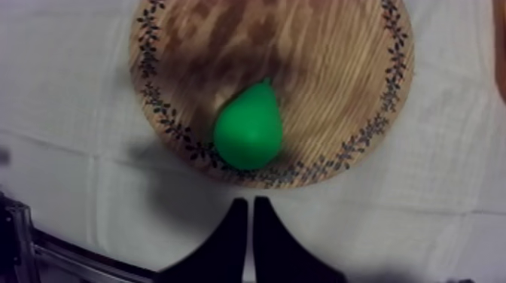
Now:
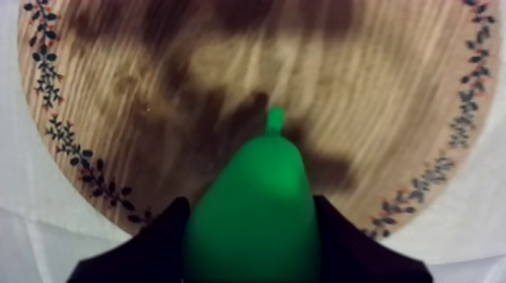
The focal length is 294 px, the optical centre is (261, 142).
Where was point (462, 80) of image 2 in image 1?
[387, 71]
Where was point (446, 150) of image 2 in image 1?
[381, 113]
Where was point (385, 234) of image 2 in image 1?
[346, 166]
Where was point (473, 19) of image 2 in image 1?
[392, 36]
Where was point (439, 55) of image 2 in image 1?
[370, 57]
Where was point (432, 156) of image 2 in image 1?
[372, 115]
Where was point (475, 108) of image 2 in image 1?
[397, 87]
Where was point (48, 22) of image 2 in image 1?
[152, 29]
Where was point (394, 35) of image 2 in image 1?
[342, 47]
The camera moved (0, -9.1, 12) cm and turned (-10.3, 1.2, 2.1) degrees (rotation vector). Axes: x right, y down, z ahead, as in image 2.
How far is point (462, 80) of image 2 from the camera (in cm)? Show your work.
In image 1: (387, 71)
Lens distortion: too large to triangulate
Depth by eye ≈ 14.6 cm
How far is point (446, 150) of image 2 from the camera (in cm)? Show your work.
In image 1: (381, 113)
Lens distortion: too large to triangulate
Depth by eye ≈ 15.8 cm
